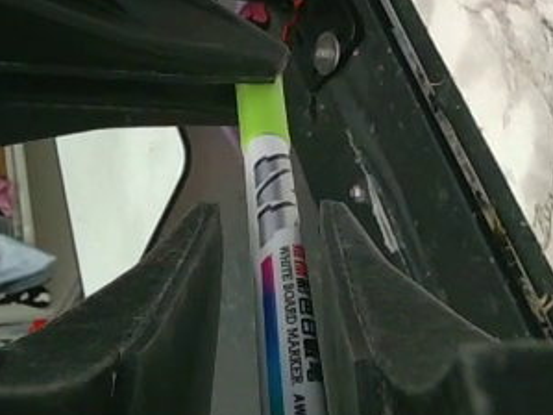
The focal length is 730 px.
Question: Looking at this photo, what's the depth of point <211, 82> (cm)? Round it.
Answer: 17 cm

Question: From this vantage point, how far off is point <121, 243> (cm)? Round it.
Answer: 82 cm

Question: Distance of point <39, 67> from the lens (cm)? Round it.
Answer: 14 cm

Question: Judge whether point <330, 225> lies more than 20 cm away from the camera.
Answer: No

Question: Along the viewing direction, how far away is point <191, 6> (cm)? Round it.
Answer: 17 cm

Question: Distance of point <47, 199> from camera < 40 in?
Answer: No

